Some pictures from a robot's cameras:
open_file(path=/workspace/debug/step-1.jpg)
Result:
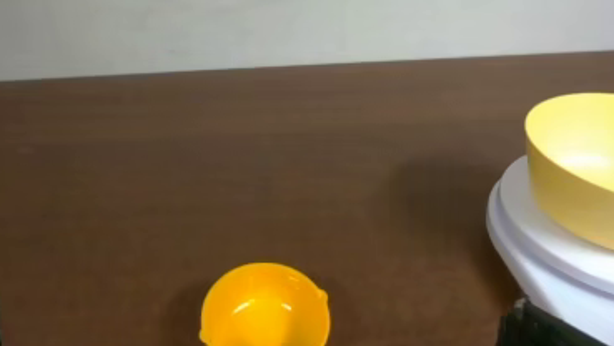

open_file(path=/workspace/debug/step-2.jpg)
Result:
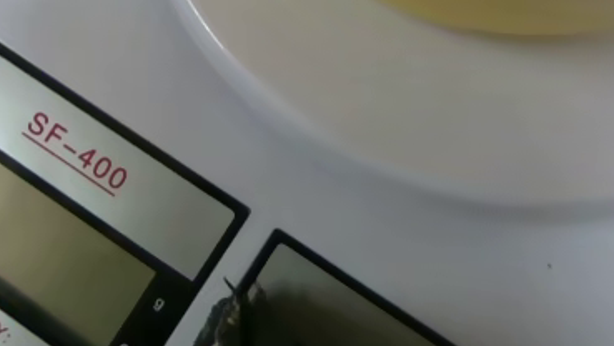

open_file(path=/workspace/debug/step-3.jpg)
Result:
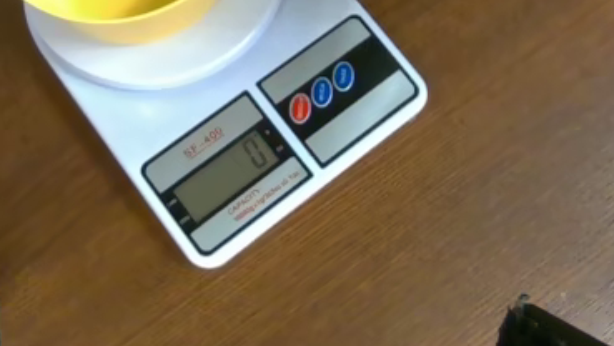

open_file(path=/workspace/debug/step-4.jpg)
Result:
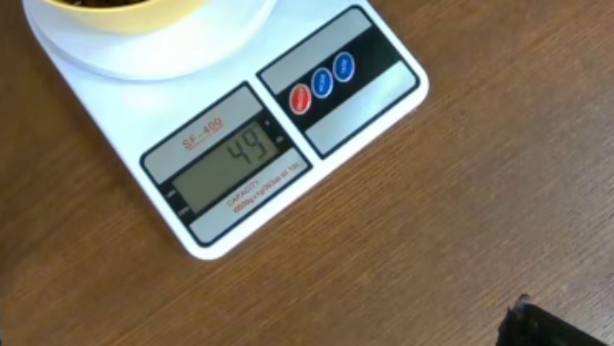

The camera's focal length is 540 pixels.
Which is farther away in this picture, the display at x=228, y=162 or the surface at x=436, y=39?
The surface at x=436, y=39.

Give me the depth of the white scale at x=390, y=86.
0.284m.

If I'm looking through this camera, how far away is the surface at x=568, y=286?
0.284m.

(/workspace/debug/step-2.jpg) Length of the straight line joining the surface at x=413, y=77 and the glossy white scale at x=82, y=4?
0.066m.

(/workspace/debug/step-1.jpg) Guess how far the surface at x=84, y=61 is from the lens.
0.590m.

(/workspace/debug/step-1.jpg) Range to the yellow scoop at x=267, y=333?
0.302m.

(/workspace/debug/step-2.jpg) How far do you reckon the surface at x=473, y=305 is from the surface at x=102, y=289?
0.068m.

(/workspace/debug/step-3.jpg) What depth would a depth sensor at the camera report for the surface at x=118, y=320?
0.267m.

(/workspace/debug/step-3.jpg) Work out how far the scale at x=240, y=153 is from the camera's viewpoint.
0.272m.

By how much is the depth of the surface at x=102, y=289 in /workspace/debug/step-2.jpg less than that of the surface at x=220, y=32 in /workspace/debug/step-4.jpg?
0.165m.

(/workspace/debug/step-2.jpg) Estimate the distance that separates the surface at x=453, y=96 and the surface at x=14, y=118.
0.082m.

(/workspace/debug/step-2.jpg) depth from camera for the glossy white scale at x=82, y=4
0.102m.

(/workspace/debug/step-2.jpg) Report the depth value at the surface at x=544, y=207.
0.095m.

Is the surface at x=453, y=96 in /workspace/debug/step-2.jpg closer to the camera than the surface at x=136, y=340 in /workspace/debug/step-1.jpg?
Yes.

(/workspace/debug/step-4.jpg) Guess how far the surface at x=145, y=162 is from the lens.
0.262m.

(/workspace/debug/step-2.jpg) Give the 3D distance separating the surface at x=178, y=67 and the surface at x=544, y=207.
0.070m.

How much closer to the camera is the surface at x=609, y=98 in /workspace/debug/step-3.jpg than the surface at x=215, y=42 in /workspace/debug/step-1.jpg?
0.288m.

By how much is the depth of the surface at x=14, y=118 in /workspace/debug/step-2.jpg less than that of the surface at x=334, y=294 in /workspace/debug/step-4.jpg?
0.176m.

